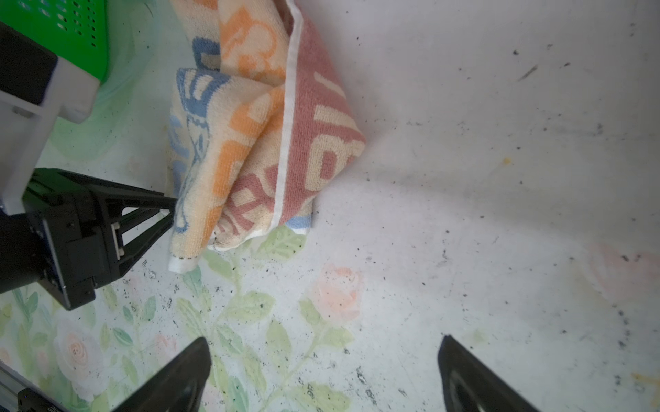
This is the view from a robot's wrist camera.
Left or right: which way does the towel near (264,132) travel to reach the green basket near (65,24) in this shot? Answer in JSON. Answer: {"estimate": "left"}
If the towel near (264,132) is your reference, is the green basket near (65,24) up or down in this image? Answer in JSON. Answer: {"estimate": "up"}
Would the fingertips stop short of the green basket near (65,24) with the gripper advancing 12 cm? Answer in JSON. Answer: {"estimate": true}
